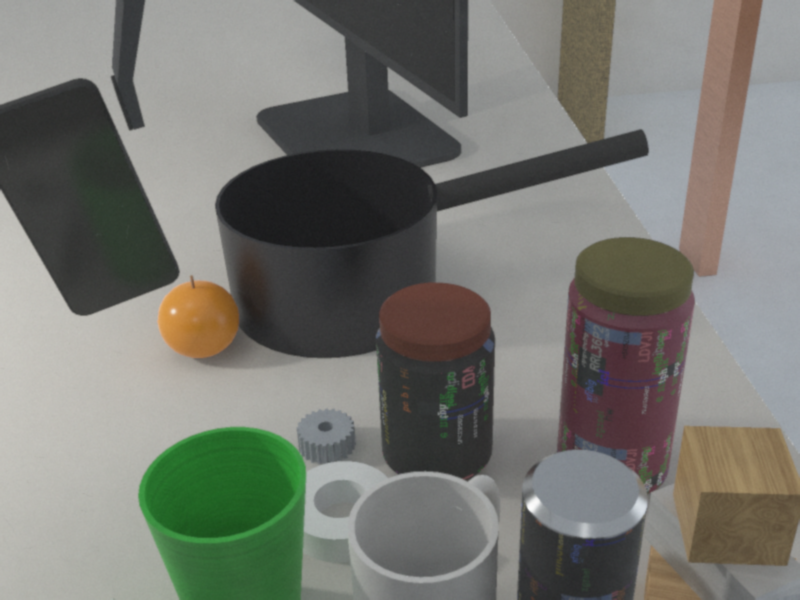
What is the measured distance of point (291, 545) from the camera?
0.47 metres

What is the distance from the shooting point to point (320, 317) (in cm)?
70.6

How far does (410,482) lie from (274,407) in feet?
0.76

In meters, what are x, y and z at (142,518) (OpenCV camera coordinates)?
(-0.157, 0.133, 0.594)

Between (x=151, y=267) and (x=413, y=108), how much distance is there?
0.60 metres

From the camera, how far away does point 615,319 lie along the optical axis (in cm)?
52.3

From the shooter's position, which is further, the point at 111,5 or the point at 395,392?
the point at 111,5

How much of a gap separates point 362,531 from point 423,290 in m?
0.18

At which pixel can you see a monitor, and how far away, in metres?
(406, 49), 0.883 metres

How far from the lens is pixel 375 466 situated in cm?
62.6

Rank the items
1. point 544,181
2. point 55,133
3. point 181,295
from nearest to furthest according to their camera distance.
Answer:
1. point 55,133
2. point 181,295
3. point 544,181

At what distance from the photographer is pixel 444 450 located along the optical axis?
1.923 feet

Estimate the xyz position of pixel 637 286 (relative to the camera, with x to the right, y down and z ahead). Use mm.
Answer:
(126, -7, 517)

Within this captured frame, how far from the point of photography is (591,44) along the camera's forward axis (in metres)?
2.85

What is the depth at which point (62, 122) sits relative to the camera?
50.4cm

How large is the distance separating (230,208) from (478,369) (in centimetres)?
29.8

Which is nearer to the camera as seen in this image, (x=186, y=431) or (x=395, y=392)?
(x=395, y=392)

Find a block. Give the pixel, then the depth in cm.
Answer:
[737, 495], 43.6 cm

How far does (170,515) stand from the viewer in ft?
1.63
